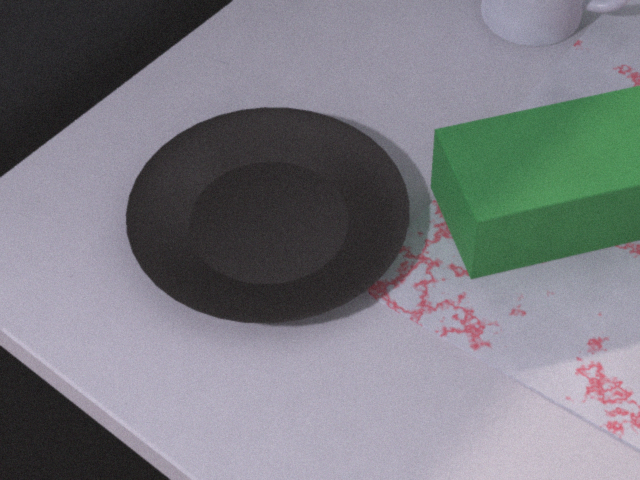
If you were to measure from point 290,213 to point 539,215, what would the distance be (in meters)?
0.175

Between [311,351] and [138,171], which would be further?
[138,171]

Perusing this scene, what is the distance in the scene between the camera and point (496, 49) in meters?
1.045

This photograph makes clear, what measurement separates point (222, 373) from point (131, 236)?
4.66 inches

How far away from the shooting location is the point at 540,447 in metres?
0.822

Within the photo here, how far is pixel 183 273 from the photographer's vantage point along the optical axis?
894 mm

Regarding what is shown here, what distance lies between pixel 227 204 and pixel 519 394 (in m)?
0.244

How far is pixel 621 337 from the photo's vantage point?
0.870 meters

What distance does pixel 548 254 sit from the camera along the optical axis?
90.3 centimetres

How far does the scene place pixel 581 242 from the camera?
0.903 metres

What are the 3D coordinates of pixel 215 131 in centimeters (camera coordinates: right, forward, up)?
(-7.5, 97.2, 7.8)

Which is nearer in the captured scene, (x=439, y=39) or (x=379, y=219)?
(x=379, y=219)

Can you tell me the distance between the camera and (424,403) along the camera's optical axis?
33.21 inches

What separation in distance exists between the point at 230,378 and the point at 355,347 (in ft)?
0.271

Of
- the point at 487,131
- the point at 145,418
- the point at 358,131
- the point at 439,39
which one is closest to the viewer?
the point at 145,418

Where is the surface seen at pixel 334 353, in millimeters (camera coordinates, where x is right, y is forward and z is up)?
(9, 869, -73)

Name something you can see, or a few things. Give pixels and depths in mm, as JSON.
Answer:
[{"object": "plate", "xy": [267, 215], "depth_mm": 935}]

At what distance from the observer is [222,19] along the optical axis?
1072 millimetres
